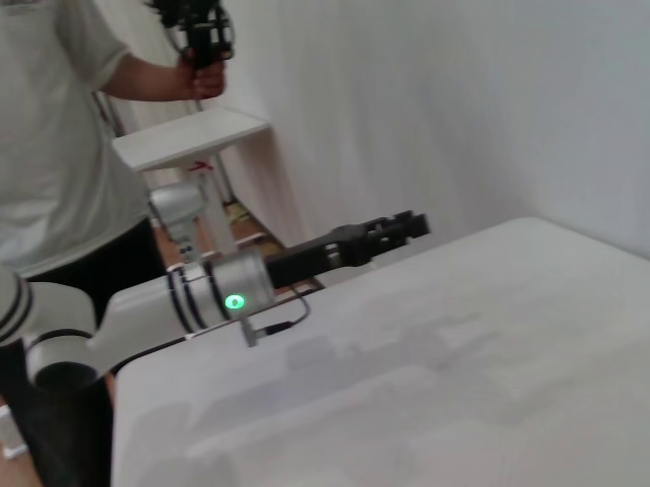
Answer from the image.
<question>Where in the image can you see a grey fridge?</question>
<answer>Not in this picture.</answer>
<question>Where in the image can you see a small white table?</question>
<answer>[193, 138]</answer>
